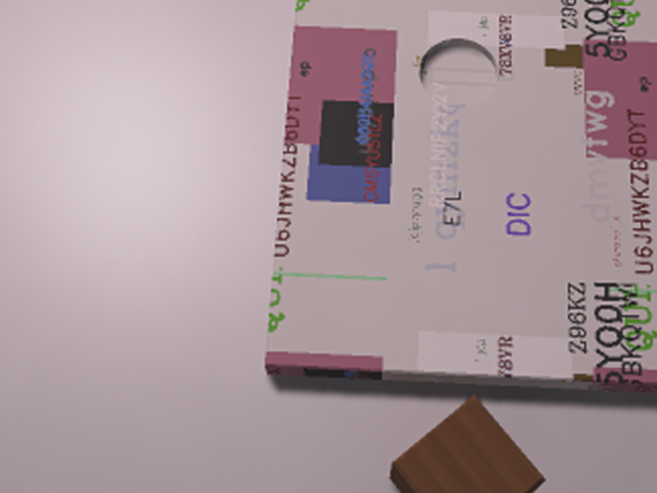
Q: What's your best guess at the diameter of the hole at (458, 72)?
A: 21 millimeters
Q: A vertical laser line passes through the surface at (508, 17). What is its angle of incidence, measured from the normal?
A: 0°
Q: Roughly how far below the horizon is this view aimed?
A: 70°
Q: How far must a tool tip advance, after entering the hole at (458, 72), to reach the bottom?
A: 4 millimeters
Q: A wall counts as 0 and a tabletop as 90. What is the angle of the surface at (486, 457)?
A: 90°
